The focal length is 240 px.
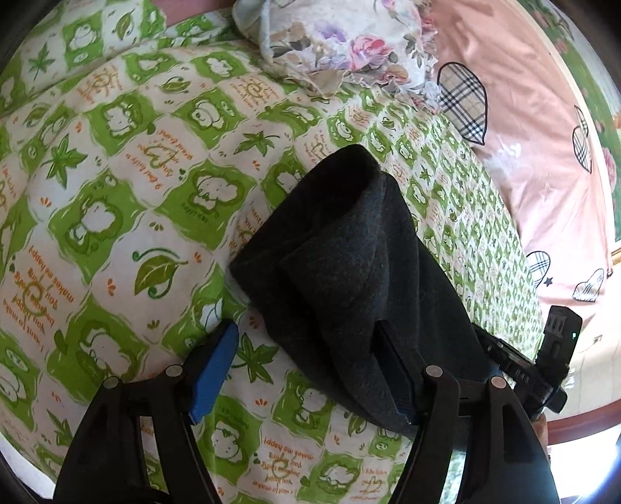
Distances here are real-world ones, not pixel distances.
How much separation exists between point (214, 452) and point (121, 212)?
0.126 m

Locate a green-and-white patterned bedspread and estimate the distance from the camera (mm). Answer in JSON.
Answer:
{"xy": [117, 194], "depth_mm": 86}

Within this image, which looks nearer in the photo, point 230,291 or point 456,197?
point 230,291

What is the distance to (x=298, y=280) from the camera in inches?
4.08

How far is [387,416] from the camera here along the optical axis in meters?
0.121

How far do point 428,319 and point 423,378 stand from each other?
0.117 metres

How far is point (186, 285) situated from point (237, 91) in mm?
146

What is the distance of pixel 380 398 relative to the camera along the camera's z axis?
0.115 m

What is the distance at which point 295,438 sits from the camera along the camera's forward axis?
109 mm

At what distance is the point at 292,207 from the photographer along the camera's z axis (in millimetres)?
130

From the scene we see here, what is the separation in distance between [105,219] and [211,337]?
0.246 feet

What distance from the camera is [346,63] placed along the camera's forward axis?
0.677ft

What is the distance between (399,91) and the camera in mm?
303

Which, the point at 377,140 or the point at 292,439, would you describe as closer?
the point at 292,439

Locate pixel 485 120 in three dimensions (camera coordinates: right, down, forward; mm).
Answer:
(382, -298, 333)

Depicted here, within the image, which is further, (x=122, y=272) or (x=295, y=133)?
(x=295, y=133)

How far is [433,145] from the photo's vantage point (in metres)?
0.316

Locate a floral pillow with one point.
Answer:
(330,47)

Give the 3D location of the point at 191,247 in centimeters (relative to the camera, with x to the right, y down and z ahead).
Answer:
(-5.4, -0.6, 10.4)
